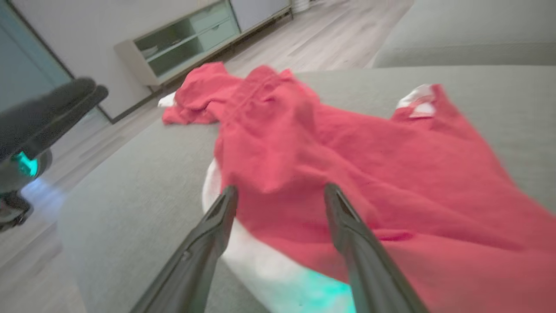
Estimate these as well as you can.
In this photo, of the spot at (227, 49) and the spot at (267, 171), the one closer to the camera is the spot at (267, 171).
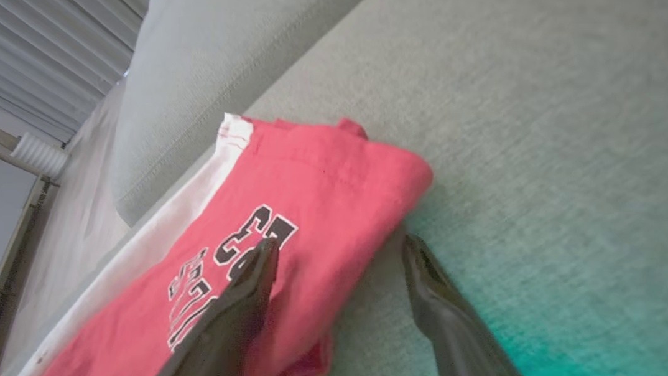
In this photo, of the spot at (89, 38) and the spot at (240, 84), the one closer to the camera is the spot at (240, 84).
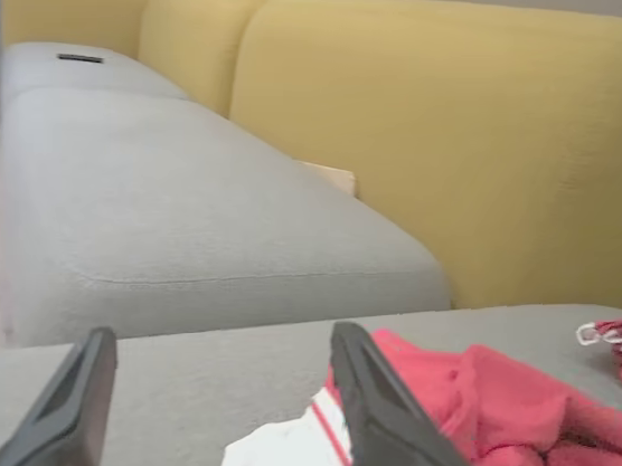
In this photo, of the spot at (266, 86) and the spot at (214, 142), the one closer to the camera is the spot at (214, 142).
